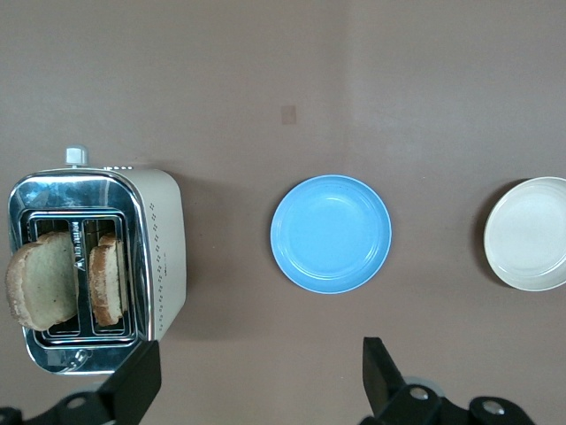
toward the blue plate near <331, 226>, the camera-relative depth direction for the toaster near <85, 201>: farther
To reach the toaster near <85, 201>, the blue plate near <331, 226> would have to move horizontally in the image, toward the left.
